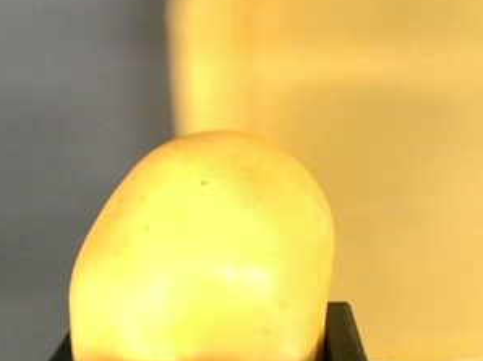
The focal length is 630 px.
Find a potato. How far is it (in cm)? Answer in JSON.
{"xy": [205, 267], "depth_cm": 12.0}
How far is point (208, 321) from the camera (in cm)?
11.9
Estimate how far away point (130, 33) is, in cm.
25.6
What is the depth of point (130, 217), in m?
0.129
